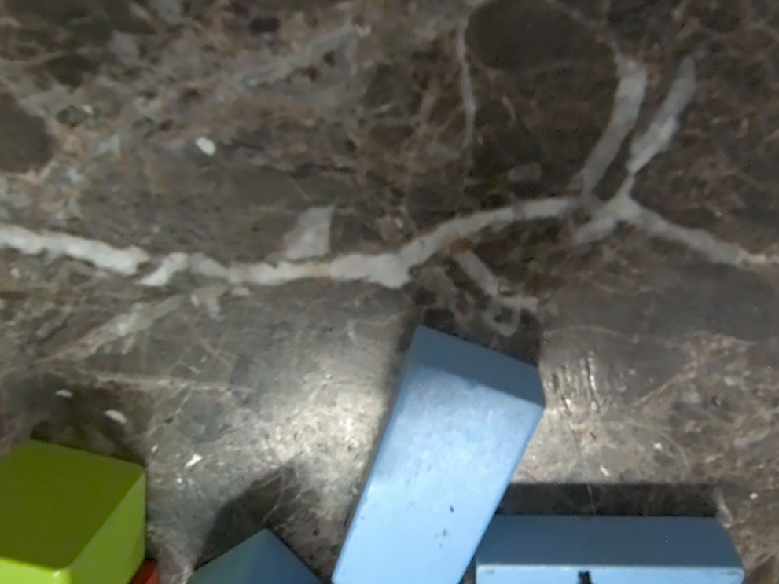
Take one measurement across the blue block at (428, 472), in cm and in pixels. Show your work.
True size ~ 2.8 cm
Endpoints: (376, 455), (501, 497)
Apparent size = sqrt((501 - 376)**2 + (497 - 455)**2) = 132 px
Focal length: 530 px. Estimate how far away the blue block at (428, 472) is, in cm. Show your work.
Distance from the camera = focal length * true size / apparent size = 530 * 2.8 / 132 = 11.2 cm
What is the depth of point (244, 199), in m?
0.105
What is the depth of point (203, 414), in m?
0.124
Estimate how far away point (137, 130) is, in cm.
10.0
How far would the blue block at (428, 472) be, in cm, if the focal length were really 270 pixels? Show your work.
Distance from the camera = focal length * true size / apparent size = 270 * 2.8 / 132 = 5.7 cm
